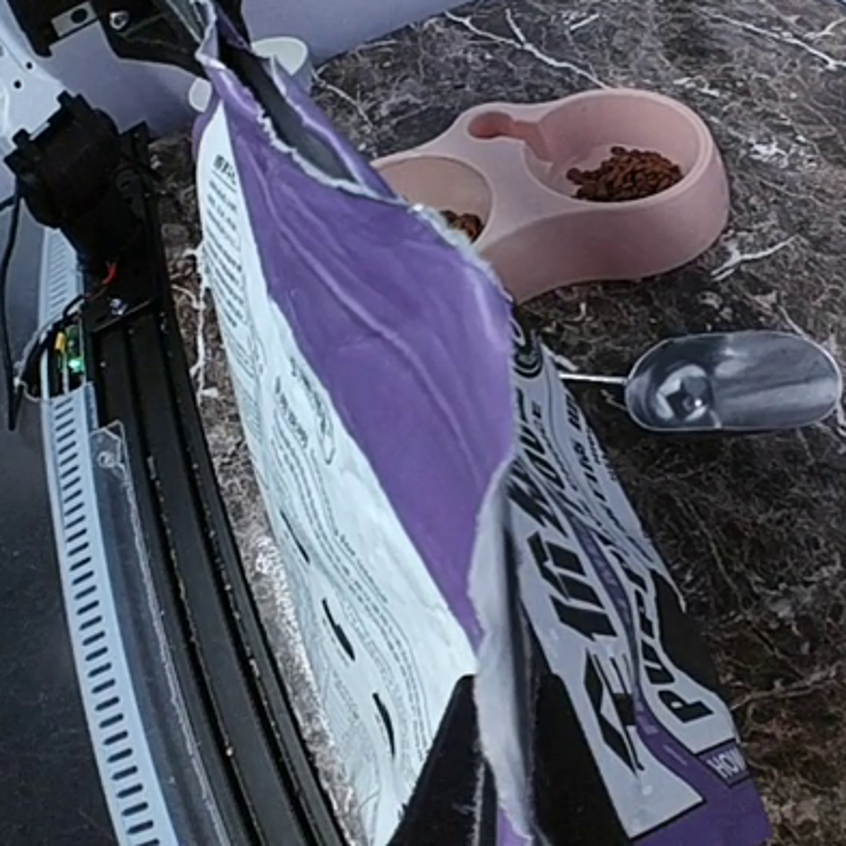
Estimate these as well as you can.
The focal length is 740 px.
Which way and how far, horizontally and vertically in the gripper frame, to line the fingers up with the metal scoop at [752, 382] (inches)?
4.8 in to the right and 3.6 in down
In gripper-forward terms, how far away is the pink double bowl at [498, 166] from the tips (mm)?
432 mm
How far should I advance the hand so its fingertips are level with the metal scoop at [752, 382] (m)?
0.251 m
